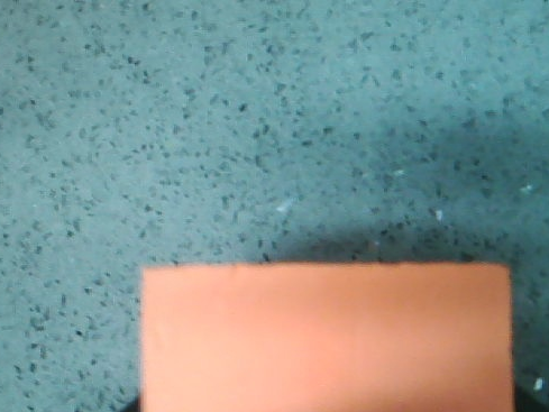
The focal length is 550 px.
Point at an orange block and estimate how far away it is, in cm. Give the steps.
Pixel: (328, 401)
Edges: (142, 400), (512, 400)
Apparent size = 512 - 142 = 370 px
Real size ≈ 6.0 cm
Depth = focal length × real size / apparent size = 550 × 6.0 / 370 = 8.9 cm
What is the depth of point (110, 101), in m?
0.171
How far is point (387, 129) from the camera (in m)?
0.163
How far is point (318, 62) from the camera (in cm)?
16.8
